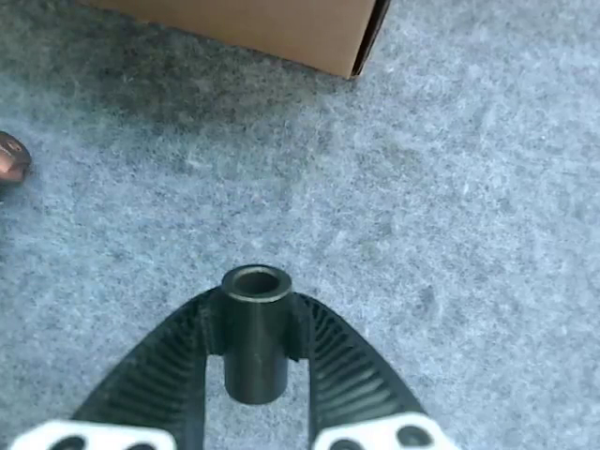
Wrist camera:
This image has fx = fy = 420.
The short black metal sleeve @ (254, 337) has a depth from the camera of 10.9 centimeters.
The camera's distance to the spot at (205, 317) comes out to 11.1 centimeters.
From the viewpoint of this photo, the spot at (570, 129) is 16.4 centimeters away.
Measured point to point, the spot at (146, 127) and the short black metal sleeve @ (254, 337) are 10.0 centimeters apart.
